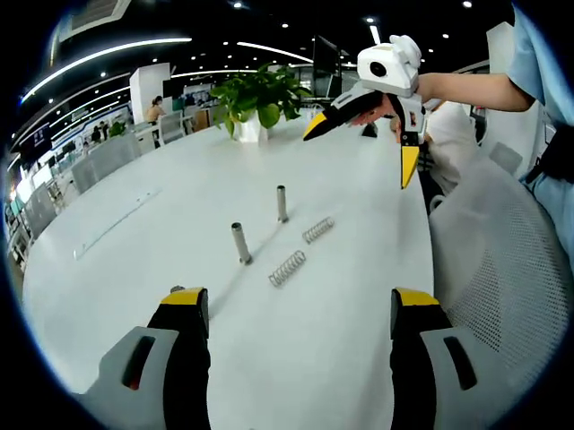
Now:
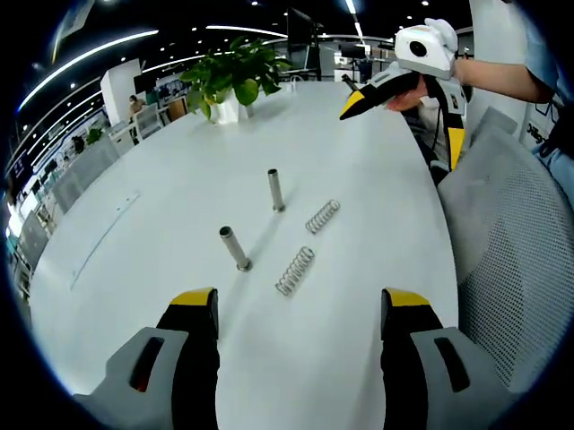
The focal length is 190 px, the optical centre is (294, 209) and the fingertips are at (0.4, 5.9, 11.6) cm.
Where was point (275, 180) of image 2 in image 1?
[282, 195]
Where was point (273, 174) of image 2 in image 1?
[281, 189]
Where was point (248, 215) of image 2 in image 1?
[255, 219]
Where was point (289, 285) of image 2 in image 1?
[281, 278]
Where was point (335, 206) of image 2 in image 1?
[331, 223]
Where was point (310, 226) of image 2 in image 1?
[306, 236]
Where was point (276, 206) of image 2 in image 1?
[281, 217]
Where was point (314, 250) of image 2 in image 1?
[306, 255]
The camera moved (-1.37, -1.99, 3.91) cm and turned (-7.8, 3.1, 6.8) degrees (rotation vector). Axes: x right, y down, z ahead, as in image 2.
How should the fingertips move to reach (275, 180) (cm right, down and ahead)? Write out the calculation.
In image 1: (282, 195)
Lens distortion: small
Without the rotation = (282, 195) rotated by (7.8, -3.1, -6.8) degrees = (268, 171)
Shift in y = 171 − 180 = -9 px, too small to triangulate
Depth by eye ≈ 21.6 cm
Right of the camera = (x − centre x) × depth ÷ focal length = (275 − 294) × 21.6 ÷ 190 = -2.2 cm
Down from the camera = (y − centre y) × depth ÷ focal length = (180 − 209) × 21.6 ÷ 190 = -3.3 cm
From the fingertips = (right, down, depth) − fingertips = (-2.2, -3.3, 21.6) − (0.4, 5.9, 11.6) = (-2.6, -9.2, 10.0) cm
Between the fingers? no
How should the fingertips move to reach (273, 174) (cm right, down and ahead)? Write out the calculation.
In image 1: (281, 189)
Lens distortion: small
Without the rotation = (281, 189) rotated by (7.8, -3.1, -6.8) degrees = (266, 165)
Shift in y = 165 − 174 = -9 px, too small to triangulate
Depth by eye ≈ 20.9 cm
Right of the camera ≈ -2.4 cm
Down from the camera ≈ -4.0 cm
From the fingertips = (right, down, depth) − fingertips = (-2.4, -4.0, 20.9) − (0.4, 5.9, 11.6) = (-2.8, -9.9, 9.3) cm
Between the fingers? no
